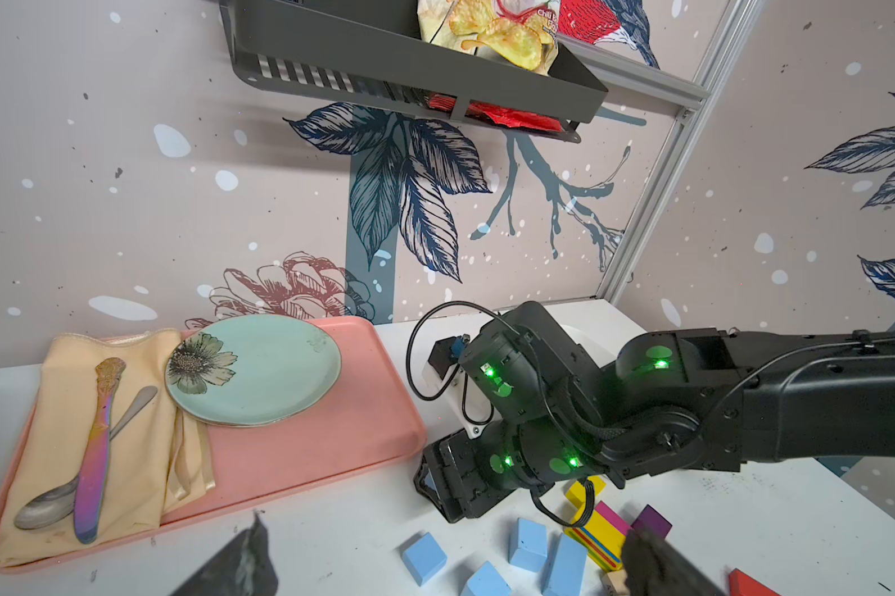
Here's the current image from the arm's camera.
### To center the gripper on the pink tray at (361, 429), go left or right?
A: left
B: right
A: left

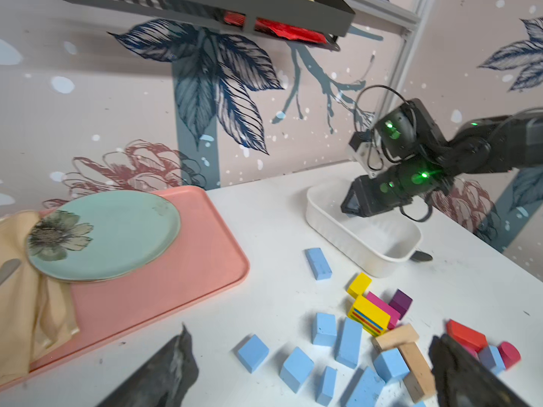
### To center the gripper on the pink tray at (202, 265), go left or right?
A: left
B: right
A: left

